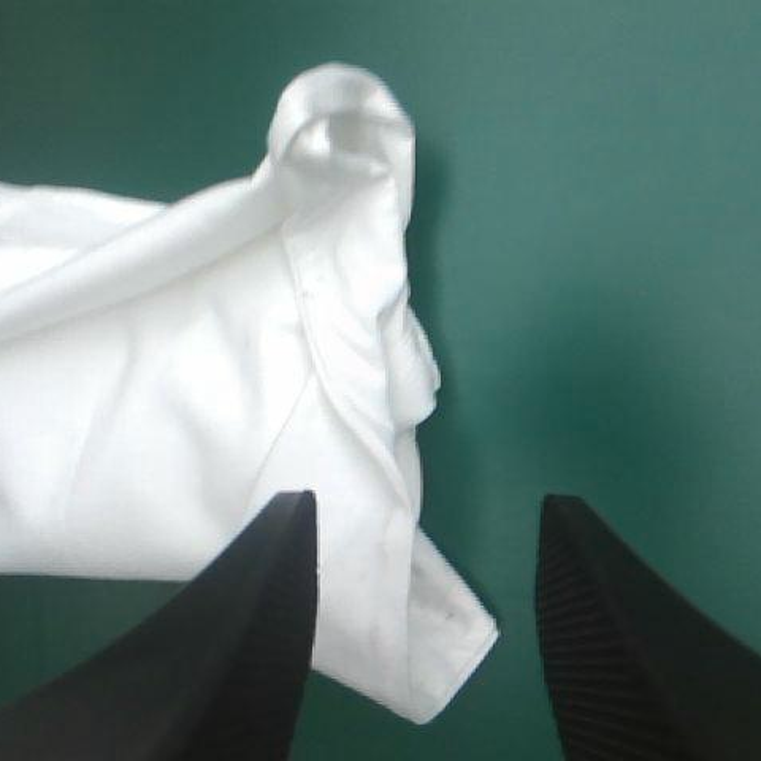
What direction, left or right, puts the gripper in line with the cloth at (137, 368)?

left

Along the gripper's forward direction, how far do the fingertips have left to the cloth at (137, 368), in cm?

14.2 centimetres

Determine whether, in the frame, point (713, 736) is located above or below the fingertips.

below

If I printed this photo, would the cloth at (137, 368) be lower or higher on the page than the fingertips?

higher

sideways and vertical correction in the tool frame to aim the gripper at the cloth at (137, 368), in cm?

left by 9.7 centimetres, down by 2.8 centimetres

